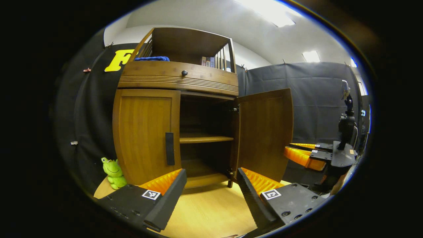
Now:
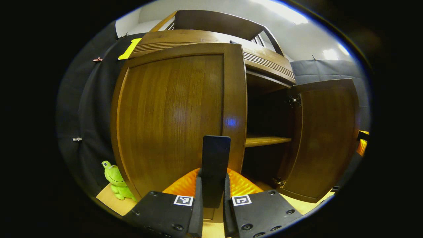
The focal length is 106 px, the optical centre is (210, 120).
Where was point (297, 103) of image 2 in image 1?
[236, 112]
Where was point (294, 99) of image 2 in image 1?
[235, 109]
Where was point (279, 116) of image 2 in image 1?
[226, 121]
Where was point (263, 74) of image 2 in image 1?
[206, 94]
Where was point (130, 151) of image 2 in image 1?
[125, 145]
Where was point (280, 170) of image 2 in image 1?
[230, 162]
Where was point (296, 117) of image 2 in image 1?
[236, 122]
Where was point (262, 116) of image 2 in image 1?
[216, 121]
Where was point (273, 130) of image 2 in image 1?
[222, 131]
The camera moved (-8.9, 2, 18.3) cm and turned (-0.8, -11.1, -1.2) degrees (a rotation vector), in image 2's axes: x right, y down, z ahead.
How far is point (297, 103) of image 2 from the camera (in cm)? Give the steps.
Same point in image 1: (236, 112)
Lens distortion: too large to triangulate
Depth ≈ 28.3 cm
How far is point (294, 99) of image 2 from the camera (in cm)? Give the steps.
Same point in image 1: (235, 109)
Lens distortion: too large to triangulate
Depth ≈ 28.7 cm
